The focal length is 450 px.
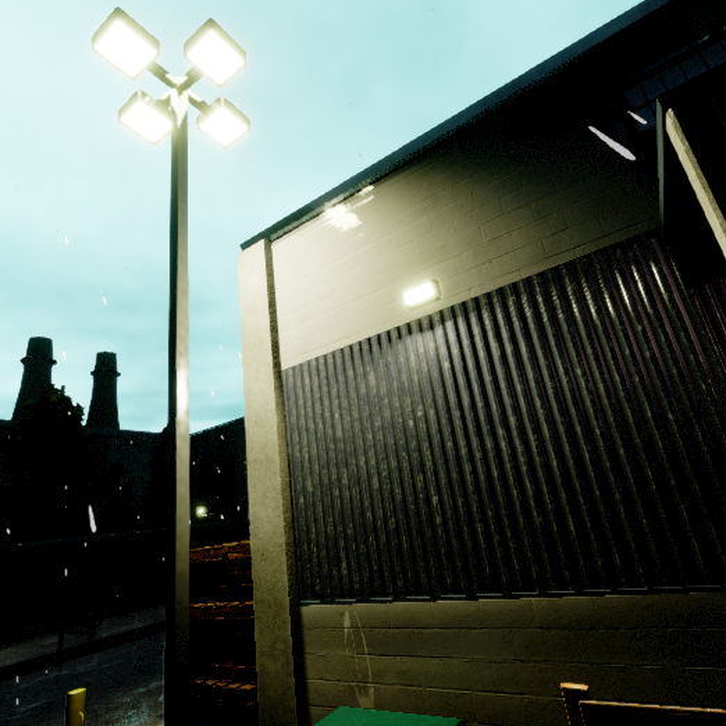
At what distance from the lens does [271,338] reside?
7.46 meters

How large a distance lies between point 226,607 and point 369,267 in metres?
5.78

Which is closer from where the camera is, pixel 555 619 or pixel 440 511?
pixel 555 619

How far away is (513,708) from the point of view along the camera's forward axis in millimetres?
4554

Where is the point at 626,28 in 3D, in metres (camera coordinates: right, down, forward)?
(3.14, -3.98, 5.26)

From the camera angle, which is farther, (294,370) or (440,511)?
(294,370)

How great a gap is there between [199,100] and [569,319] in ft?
22.7

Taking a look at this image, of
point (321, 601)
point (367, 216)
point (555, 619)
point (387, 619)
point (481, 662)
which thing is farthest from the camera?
point (367, 216)

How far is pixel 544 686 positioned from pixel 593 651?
2.06 ft

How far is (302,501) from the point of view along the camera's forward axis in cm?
661

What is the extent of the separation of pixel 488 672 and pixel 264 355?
528cm

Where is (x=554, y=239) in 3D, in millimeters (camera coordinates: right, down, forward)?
(2296, -1481, 5317)

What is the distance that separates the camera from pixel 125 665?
40.6 ft

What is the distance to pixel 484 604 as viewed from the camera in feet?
16.1

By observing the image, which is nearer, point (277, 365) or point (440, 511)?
point (440, 511)

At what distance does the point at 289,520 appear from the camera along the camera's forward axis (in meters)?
6.59

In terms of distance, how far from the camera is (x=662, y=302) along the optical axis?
179 inches

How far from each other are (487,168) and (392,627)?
19.8 feet

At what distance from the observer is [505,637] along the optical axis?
4730 millimetres

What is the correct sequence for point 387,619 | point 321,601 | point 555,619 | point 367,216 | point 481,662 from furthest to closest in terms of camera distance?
point 367,216, point 321,601, point 387,619, point 481,662, point 555,619

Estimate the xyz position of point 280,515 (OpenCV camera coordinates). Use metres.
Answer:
(-1.21, 2.23, 6.54)

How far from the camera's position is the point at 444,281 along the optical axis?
19.8 feet

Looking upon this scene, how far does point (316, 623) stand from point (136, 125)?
335 inches
